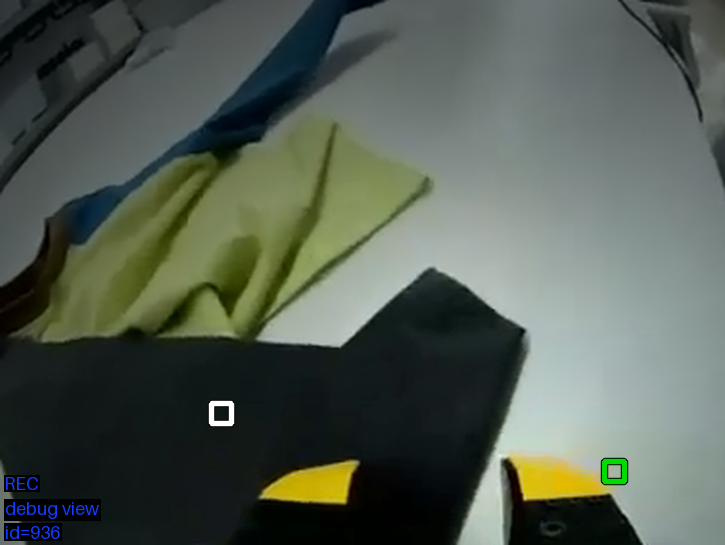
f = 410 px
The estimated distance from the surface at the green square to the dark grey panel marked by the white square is 14.0cm.
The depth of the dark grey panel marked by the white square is 14.3cm.
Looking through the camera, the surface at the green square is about 10.0cm away.
